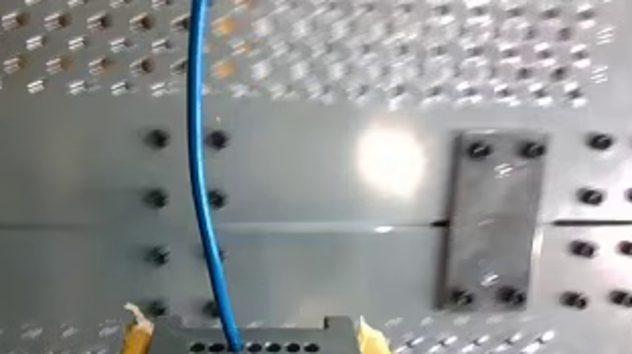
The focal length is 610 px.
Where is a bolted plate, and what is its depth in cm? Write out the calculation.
Location: (493, 221)
Edges: (481, 307), (502, 131)
Apparent size = sqrt((502 - 481)^2 + (307 - 131)^2) = 177 px
Real size ≈ 9.8 cm
Distance = focal length * real size / apparent size = 610 * 9.8 / 177 = 33.8 cm
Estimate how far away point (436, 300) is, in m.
0.349
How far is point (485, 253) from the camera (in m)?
0.341
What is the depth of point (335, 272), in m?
0.338
